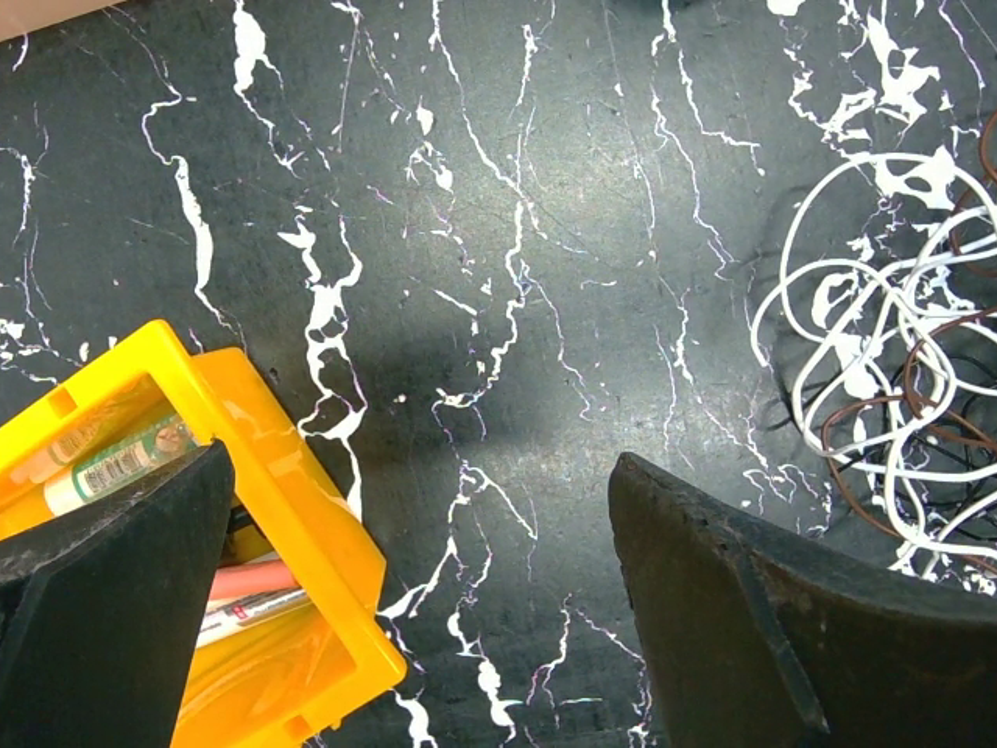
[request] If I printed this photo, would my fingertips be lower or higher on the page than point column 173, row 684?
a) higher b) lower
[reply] a
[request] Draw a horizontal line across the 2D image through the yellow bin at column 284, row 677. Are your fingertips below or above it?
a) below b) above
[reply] b
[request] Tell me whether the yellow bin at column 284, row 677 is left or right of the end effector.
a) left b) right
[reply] a
